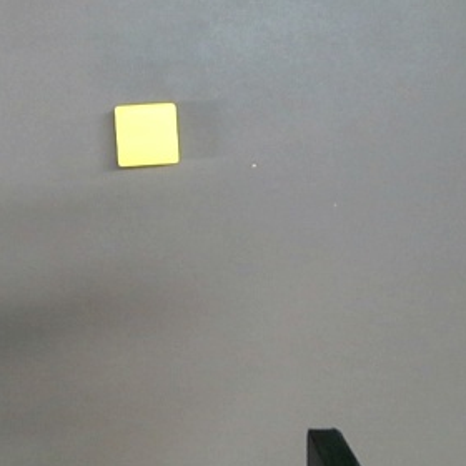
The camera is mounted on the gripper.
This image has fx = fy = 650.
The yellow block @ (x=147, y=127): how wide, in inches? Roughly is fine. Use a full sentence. The width of the yellow block @ (x=147, y=127) is 2 in.
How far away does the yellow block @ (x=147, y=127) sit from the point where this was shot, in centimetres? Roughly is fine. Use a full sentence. The yellow block @ (x=147, y=127) appears at a camera distance of 52 cm.
